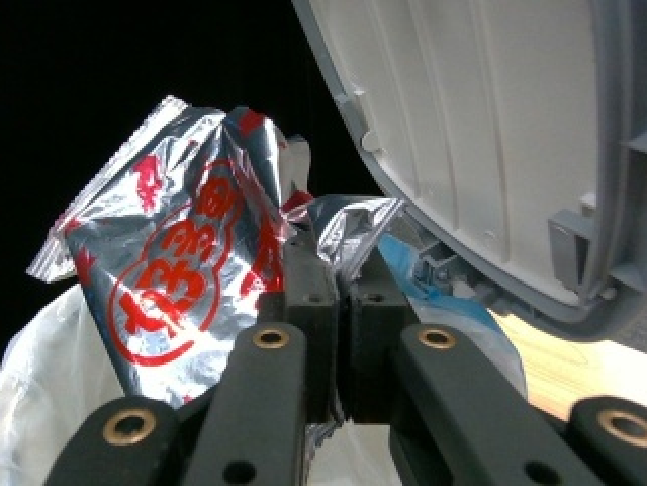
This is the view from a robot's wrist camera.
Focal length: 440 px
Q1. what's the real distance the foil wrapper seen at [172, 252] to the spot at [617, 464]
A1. 11 cm

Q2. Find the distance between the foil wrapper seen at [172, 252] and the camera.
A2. 12 cm

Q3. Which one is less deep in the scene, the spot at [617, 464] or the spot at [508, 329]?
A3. The spot at [617, 464]

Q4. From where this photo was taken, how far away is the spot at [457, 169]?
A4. 18 cm

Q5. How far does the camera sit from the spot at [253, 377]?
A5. 6 cm

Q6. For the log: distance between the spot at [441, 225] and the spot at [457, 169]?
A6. 4 cm

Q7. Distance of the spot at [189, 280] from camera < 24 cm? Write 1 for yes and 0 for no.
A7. 1

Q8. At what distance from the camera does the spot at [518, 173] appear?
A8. 15 cm

